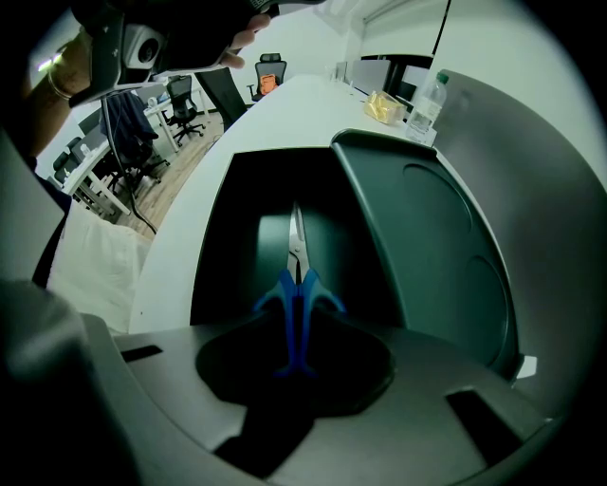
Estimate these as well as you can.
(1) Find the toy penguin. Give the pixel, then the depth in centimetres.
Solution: No toy penguin in this image.
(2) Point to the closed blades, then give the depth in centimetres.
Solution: (x=295, y=237), 14.9 centimetres
